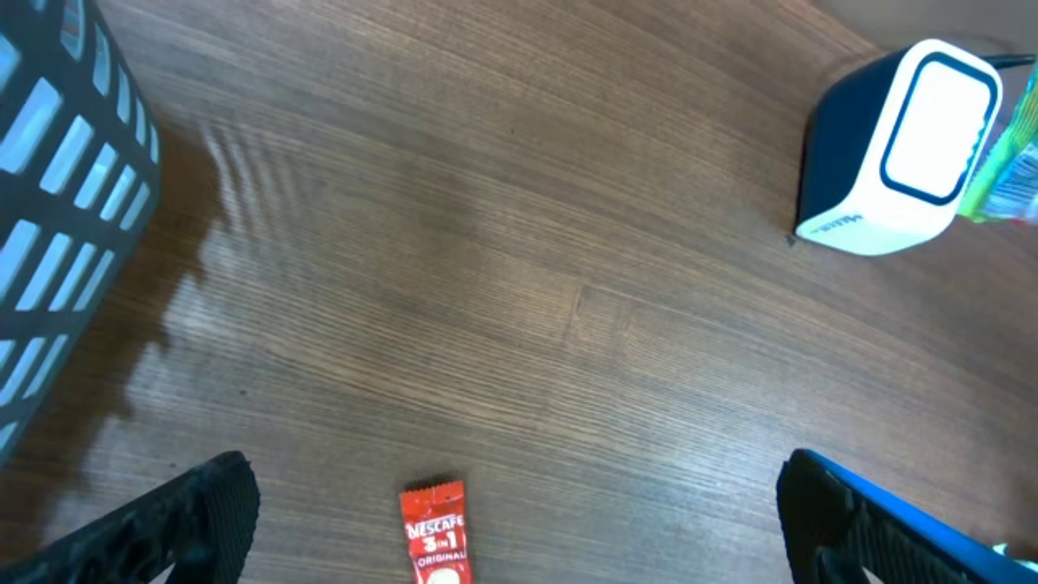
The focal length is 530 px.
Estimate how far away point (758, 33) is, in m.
0.396
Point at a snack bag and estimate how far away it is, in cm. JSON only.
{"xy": [433, 505], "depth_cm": 28.5}
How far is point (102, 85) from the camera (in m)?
0.196
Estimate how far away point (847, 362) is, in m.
0.390
